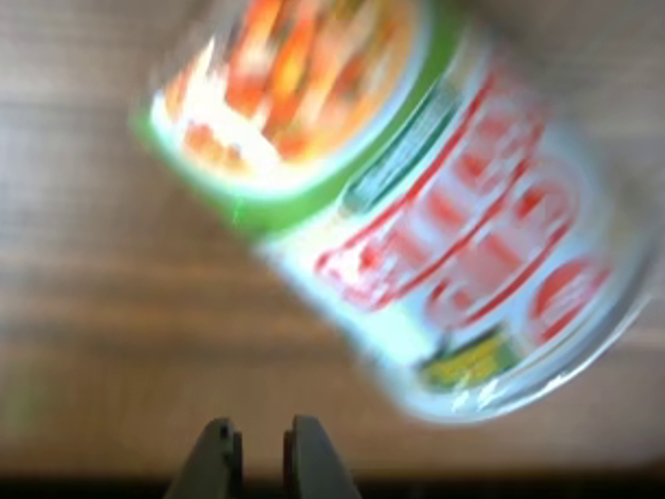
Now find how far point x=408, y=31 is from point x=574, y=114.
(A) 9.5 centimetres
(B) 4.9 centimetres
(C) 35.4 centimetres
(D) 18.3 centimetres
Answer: (A) 9.5 centimetres
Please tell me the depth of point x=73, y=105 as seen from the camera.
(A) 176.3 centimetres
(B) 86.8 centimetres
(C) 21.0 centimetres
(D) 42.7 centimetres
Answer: (C) 21.0 centimetres
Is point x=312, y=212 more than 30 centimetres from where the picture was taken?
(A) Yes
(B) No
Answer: (B) No
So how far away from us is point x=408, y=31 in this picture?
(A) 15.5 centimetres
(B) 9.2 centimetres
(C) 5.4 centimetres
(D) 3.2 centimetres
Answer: (A) 15.5 centimetres
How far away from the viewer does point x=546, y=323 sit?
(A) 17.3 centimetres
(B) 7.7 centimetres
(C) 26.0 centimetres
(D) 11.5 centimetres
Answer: (A) 17.3 centimetres
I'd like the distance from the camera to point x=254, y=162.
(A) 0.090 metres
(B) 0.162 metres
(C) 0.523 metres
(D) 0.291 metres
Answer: (B) 0.162 metres
